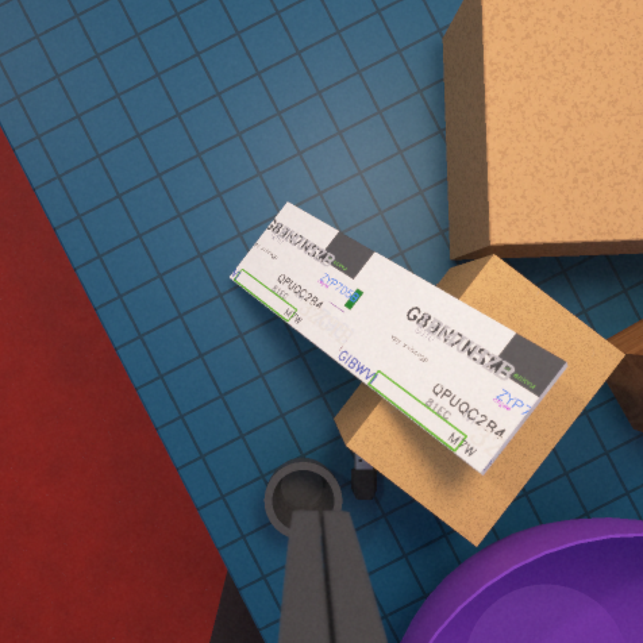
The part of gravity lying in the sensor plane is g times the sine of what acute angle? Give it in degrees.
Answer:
3
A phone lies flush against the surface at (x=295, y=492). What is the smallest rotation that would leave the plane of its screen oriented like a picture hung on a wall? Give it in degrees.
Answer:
90
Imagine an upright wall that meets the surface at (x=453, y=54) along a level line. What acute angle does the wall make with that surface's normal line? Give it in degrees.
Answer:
90
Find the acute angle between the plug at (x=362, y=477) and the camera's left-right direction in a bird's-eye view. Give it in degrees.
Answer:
90
